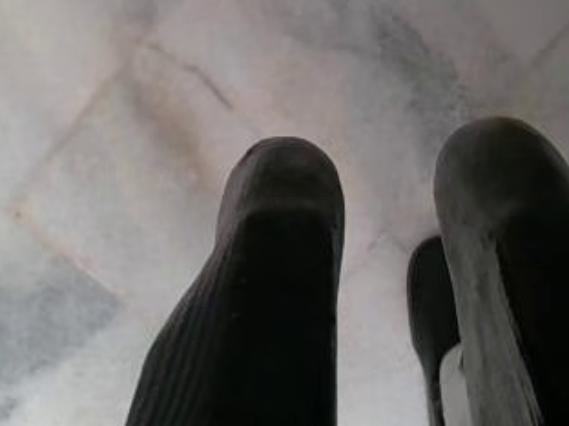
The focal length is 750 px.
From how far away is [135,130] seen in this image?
0.681 m

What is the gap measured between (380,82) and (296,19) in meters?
0.095

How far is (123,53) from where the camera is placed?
67.6 cm

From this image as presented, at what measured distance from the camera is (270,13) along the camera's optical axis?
0.657 meters

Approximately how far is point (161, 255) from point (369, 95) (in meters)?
0.237

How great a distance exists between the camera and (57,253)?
699 mm

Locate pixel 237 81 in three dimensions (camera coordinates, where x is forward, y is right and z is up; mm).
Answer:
(666, -42, 119)

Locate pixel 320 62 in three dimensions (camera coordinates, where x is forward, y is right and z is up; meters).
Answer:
(0.656, 0.032, 0.135)

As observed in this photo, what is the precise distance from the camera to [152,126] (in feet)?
2.227

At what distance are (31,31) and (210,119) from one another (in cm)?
18.5

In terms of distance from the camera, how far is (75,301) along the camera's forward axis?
2.300 ft

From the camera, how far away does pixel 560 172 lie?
9.8cm

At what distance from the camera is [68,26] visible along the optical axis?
0.680 metres

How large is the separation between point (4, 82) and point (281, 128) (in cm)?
26.1

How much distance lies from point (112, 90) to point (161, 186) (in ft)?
0.326

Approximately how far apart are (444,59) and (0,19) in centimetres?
40.8

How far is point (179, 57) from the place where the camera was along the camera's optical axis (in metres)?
0.670

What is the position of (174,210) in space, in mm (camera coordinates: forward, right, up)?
(683, -99, 3)
